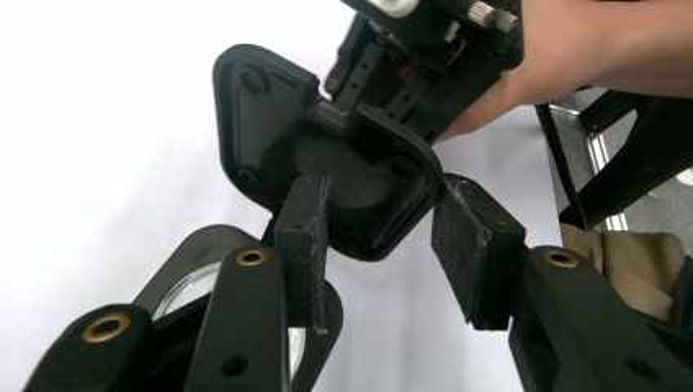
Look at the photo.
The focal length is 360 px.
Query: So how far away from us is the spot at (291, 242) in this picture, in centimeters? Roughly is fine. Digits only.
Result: 8
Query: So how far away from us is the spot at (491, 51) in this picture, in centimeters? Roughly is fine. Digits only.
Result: 14
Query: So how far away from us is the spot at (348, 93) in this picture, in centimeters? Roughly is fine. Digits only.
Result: 17
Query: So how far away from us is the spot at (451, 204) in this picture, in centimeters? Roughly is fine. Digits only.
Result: 9
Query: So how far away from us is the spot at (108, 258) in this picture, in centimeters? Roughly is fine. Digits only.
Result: 21
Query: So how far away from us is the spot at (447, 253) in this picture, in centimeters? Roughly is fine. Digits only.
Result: 10
